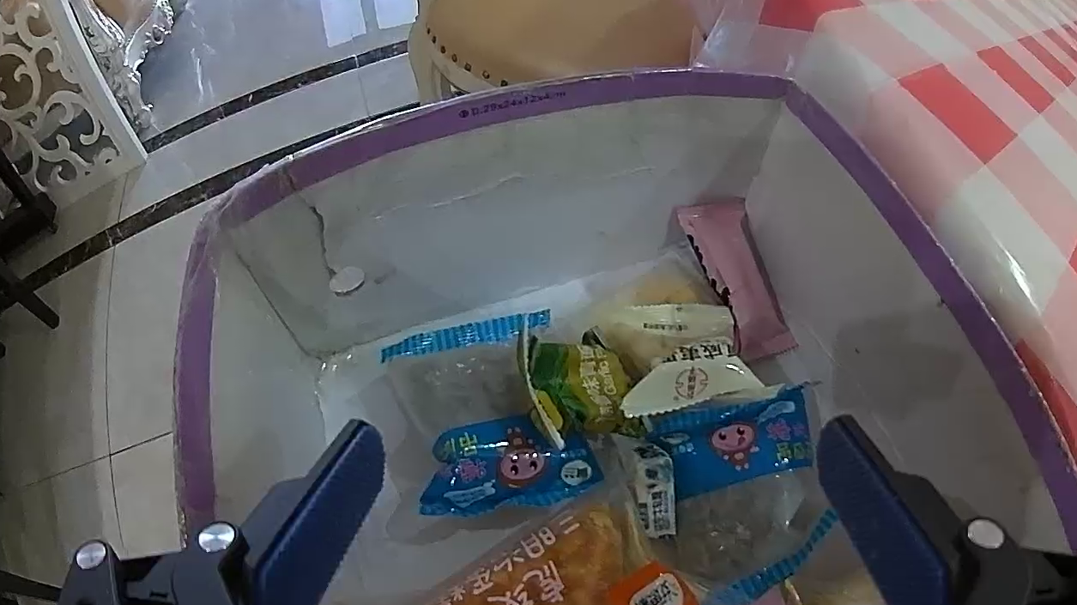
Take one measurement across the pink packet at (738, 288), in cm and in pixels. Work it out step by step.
Real span ≈ 8.6 cm
Edge pixels: (707, 202), (764, 359)
Span in pixels = √((764 − 707)² + (359 − 202)²) = 167 px
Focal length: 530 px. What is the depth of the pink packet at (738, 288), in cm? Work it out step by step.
Depth = focal length × real span ÷ span in pixels = 530 × 8.6 ÷ 167 = 27.3 cm
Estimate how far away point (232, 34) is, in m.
1.446
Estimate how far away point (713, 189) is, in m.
0.263
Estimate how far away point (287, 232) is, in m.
0.173
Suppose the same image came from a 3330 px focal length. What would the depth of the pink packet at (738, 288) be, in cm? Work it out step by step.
Depth = focal length × real span ÷ span in pixels = 3330 × 8.6 ÷ 167 = 171.5 cm
